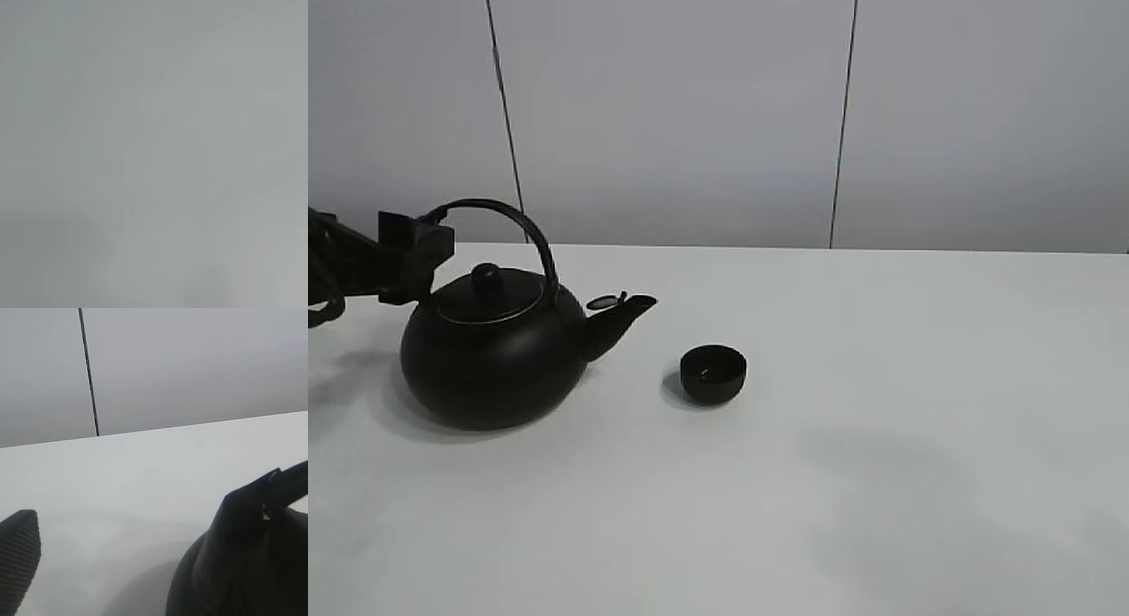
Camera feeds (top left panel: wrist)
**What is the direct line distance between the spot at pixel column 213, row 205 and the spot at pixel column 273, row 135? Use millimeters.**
64 millimeters.

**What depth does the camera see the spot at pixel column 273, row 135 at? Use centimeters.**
48 centimeters.

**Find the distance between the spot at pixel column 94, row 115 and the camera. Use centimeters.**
52 centimeters.

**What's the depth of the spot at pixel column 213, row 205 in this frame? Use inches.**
18 inches.

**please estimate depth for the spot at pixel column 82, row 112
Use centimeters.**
52 centimeters.

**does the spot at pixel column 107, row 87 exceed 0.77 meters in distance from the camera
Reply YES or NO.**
NO.

